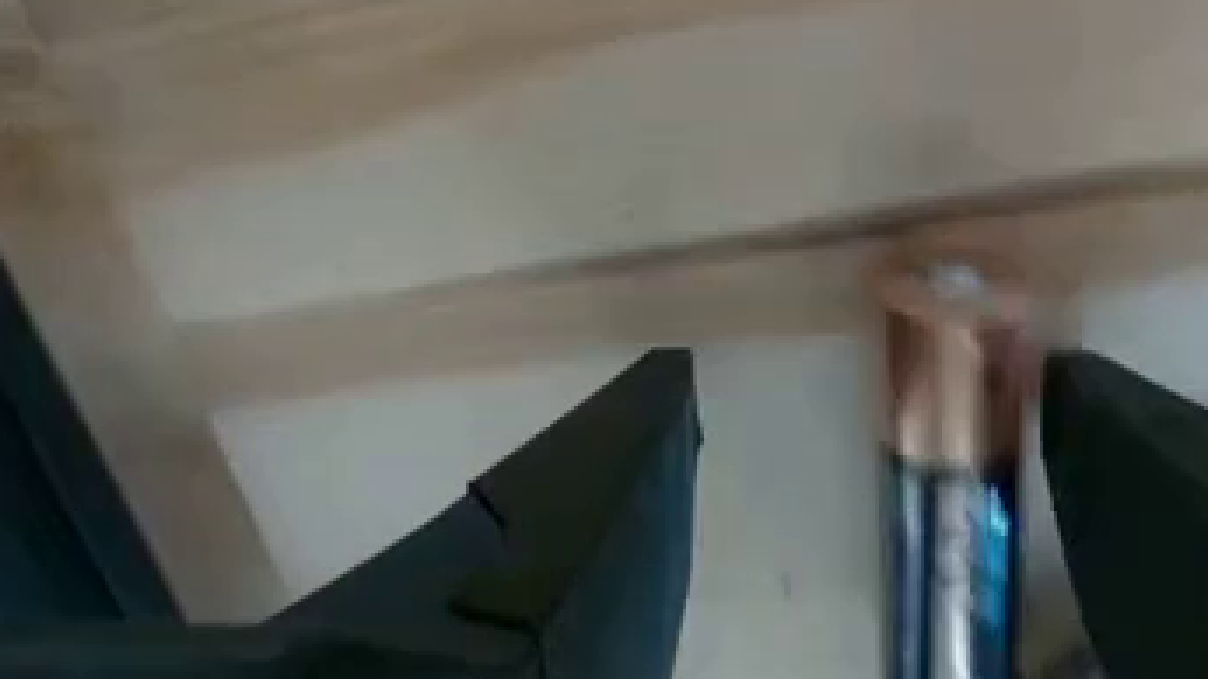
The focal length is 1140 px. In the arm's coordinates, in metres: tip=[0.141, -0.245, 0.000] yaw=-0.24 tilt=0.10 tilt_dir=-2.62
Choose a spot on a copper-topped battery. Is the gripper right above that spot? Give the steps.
Copper-topped battery: at (961, 309)
Where the gripper would land: (860, 353)
Error right in the picture ~ 0.009 m
Error up in the picture ~ 0.008 m
Picture right, in the arm's axes = (cos(yaw), sin(yaw)) = (cos(-0.24), sin(-0.24)) = (0.971, -0.238)
Picture up, in the arm's axes = (-sin(yaw), cos(yaw)) = (0.238, 0.971)
Move = error right * picture right + error up * picture up = 0.009 * (0.971, -0.238) + 0.008 * (0.238, 0.971) = (0.011, 0.006) m
Target = tip + move = (0.141, -0.245) + (0.011, 0.006) = (0.152, -0.239) m
Distance to move = sqrt(0.011**2 + 0.006**2) = 0.013 m
Lined up (within 0.02 m)? 0.013 < 0.02, so yes
